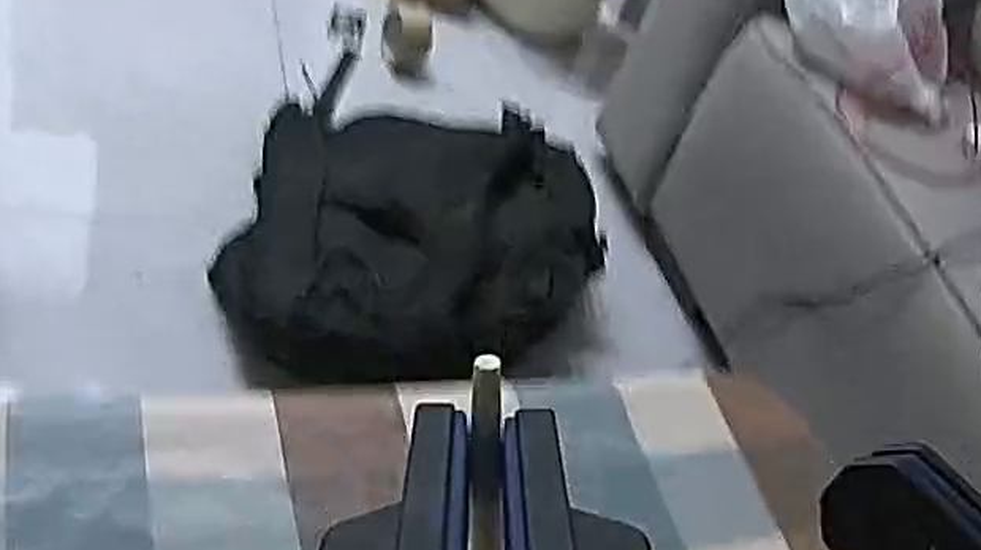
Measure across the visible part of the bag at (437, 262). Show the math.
Physical size ≈ 36.0 cm
Edge pixels: (252, 180), (568, 321)
Apparent size = √((568 - 252)² + (321 - 180)²) = 346 px
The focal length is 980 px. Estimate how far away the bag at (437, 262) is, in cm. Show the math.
Distance = focal length · physical size / apparent size = 980 · 36.0 / 346 = 102.0 cm
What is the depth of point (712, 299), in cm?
106.7
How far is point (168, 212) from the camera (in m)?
1.024
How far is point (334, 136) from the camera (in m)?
1.105
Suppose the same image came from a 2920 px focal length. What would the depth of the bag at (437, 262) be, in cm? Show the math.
Distance = focal length · physical size / apparent size = 2920 · 36.0 / 346 = 303.8 cm
